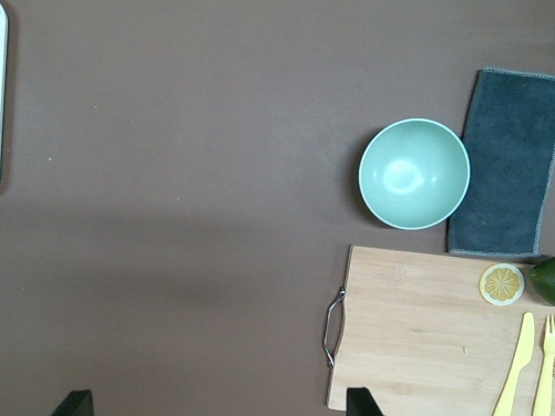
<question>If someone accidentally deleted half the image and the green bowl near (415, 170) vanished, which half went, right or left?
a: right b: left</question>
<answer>a</answer>
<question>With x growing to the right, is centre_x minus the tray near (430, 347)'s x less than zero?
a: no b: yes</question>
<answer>b</answer>
